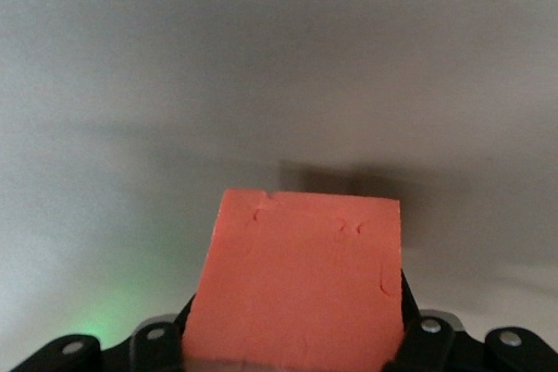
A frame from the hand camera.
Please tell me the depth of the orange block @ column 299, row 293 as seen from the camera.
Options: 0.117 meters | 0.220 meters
0.117 meters
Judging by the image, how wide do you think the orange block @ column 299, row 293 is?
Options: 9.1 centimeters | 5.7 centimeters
5.7 centimeters
